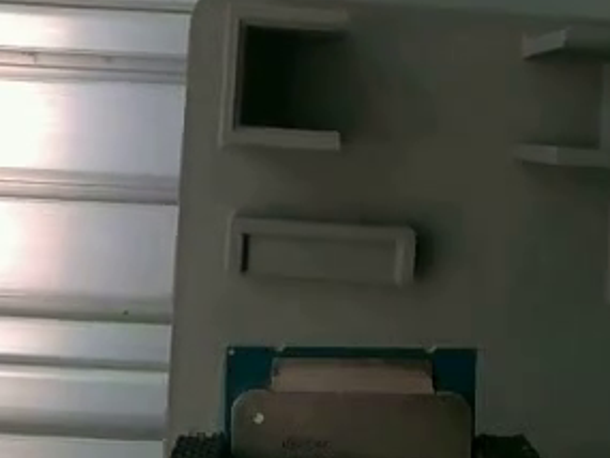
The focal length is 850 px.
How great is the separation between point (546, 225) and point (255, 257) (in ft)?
0.313

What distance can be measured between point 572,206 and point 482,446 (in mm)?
147

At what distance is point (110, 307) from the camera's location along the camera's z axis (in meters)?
0.283

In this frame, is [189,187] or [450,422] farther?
[189,187]

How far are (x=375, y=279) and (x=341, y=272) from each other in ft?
0.036

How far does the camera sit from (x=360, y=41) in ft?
0.877

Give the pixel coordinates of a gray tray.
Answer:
[471, 200]

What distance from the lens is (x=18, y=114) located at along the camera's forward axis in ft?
0.897

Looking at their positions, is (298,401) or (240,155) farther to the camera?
(240,155)

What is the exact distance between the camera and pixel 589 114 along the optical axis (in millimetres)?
273

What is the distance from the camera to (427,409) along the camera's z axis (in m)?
0.148

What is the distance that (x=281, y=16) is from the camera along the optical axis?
230mm

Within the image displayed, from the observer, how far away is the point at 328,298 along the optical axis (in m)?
0.275

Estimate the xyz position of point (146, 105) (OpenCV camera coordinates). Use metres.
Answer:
(-0.052, -0.040, 0.274)

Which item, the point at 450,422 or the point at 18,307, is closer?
the point at 450,422

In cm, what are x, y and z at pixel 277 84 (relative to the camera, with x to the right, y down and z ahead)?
(-0.9, -4.6, 26.8)

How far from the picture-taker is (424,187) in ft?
0.900
